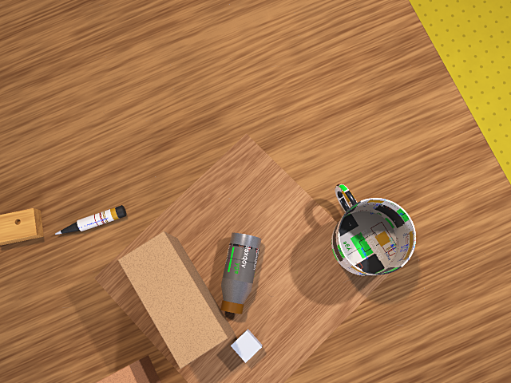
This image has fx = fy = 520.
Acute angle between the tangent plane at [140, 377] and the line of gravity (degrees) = 0
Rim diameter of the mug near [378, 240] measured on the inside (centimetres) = 9.2
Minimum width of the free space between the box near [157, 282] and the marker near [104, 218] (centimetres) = 6.6
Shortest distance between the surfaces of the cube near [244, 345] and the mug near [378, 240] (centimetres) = 15.4
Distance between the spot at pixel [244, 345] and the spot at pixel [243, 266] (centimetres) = 10.3
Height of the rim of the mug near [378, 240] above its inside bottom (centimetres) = 9.0
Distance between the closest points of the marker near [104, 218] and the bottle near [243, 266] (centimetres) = 15.6
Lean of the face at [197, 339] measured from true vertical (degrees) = 90
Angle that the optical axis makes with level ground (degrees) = 79
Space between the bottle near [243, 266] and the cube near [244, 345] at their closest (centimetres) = 2.2
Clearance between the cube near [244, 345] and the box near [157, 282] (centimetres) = 1.0
